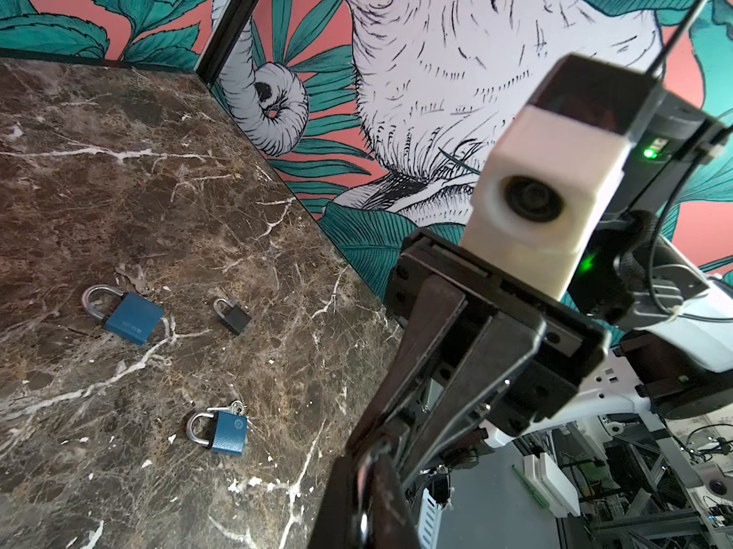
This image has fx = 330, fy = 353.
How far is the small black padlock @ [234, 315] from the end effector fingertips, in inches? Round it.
The small black padlock @ [234, 315] is 15 in away.
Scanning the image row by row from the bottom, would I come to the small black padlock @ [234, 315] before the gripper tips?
No.
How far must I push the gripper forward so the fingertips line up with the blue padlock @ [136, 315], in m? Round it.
It's 0.24 m.
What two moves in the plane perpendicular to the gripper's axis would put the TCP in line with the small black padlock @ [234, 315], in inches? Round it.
In the gripper's own frame, pointing the fingers straight at the small black padlock @ [234, 315] calls for a shift of 6 in left and 6 in down.
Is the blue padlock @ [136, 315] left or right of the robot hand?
Left, that's it.
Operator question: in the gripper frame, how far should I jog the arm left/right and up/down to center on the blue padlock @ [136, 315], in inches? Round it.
To line the gripper up with the blue padlock @ [136, 315] in its own frame, it should move 9 in left and 4 in down.
